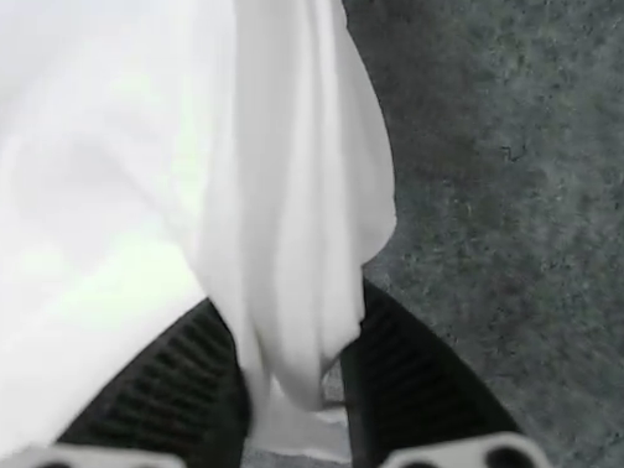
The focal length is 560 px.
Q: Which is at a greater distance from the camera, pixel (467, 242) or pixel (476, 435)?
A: pixel (467, 242)
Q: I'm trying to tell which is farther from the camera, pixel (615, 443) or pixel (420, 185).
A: pixel (615, 443)
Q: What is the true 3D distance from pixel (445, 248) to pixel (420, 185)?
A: ~0.021 m
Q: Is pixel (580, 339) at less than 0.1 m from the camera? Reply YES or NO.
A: NO
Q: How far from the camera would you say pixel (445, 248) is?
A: ~0.168 m
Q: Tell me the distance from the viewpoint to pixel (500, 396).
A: ~0.183 m
